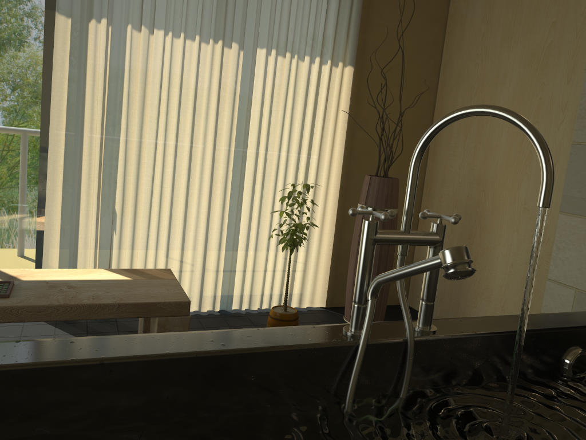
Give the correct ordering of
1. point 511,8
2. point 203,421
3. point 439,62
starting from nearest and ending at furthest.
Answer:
1. point 203,421
2. point 511,8
3. point 439,62

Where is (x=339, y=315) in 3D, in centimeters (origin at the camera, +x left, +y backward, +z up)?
(-31, -337, -69)

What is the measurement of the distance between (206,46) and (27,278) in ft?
5.07

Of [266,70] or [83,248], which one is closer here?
[83,248]

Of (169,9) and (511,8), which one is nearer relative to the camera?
(169,9)

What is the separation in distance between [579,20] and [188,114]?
2.12 m

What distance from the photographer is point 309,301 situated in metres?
3.43

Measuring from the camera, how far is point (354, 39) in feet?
10.6

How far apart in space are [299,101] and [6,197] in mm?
1761

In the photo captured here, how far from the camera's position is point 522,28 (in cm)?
291

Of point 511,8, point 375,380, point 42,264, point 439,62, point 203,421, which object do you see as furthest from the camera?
point 439,62

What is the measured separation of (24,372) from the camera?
2.41 ft

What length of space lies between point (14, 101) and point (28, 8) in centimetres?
49

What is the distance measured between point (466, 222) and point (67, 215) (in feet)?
7.83

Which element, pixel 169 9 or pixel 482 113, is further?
pixel 169 9

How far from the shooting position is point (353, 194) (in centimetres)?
346

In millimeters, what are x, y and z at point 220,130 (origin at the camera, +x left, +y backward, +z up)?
(425, -2977, 477)

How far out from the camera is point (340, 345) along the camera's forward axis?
0.94m

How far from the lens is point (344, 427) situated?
0.87 m

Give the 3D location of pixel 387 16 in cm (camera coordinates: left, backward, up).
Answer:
(-62, -333, 128)

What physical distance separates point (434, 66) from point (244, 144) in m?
1.49

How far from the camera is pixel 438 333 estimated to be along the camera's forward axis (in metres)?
1.05

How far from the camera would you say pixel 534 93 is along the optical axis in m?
2.82
